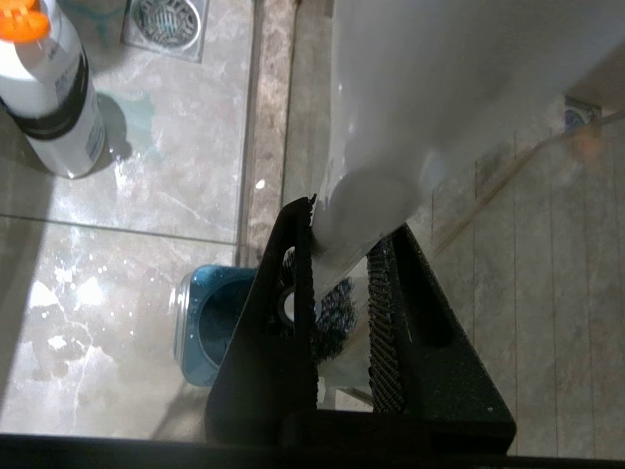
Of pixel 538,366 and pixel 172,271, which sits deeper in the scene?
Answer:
pixel 538,366
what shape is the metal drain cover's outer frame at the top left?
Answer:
It's square.
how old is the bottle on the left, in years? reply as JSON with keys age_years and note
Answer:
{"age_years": null, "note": "can't tell the bottle's age from a photo"}
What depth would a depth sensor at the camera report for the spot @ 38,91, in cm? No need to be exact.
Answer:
29cm
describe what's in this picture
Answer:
A black gripper holds a pale, translucent object over a wet tiled floor, with a white bottle, a blue container and a metal drain nearby.
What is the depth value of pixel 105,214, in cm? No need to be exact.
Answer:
49cm
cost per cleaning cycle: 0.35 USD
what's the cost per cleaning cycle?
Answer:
It's 0.35 USD per cleaning cycle.
